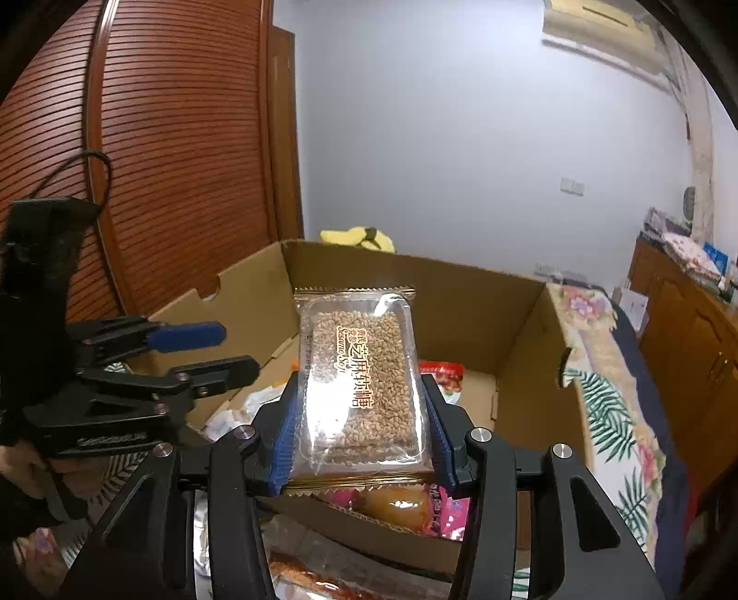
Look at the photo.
<question>Could you estimate how far the spot at (x=465, y=478) is from the camera?
Options: 6.3 centimeters | 11.3 centimeters | 36.9 centimeters | 20.4 centimeters</question>
<answer>6.3 centimeters</answer>
<question>What is the depth value of the spot at (x=552, y=99)?
Options: 108.3 centimeters | 54.3 centimeters</question>
<answer>108.3 centimeters</answer>
<question>Tell me which of the spot at (x=591, y=282) and the spot at (x=298, y=456) sits nearer to the lens.
Options: the spot at (x=591, y=282) | the spot at (x=298, y=456)</question>
<answer>the spot at (x=298, y=456)</answer>
